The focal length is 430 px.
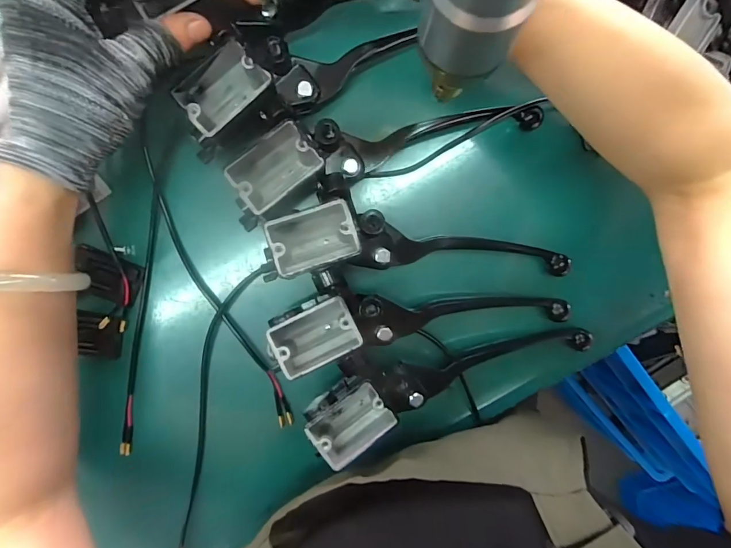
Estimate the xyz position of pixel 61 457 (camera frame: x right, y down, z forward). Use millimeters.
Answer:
(-191, 115, 268)

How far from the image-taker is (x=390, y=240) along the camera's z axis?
11.50 inches

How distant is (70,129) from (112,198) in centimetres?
11.9

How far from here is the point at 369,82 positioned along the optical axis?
34.7 centimetres

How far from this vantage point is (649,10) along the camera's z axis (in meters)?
0.292

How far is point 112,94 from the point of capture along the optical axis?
220 mm

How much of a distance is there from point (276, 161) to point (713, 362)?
263mm

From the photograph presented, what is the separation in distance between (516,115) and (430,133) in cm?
6.2

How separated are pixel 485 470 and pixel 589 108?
22.3cm

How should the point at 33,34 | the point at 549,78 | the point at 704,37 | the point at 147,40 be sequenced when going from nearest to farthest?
the point at 33,34, the point at 147,40, the point at 549,78, the point at 704,37

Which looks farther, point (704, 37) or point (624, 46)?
point (704, 37)

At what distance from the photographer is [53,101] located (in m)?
0.208

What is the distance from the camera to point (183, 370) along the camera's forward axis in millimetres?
362

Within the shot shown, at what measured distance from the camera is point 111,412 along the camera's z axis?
33.8 centimetres

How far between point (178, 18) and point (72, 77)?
6.6 centimetres

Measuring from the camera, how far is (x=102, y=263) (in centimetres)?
30.7

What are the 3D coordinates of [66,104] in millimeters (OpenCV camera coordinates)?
(-147, -83, 210)

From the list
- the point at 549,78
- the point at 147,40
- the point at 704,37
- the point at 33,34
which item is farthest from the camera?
the point at 704,37

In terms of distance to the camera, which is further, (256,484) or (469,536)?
(256,484)

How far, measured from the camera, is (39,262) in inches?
9.08

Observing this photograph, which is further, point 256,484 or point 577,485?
point 256,484

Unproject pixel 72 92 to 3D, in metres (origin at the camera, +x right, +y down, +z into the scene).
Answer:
(-0.144, -0.089, 0.209)

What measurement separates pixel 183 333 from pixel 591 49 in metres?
0.347
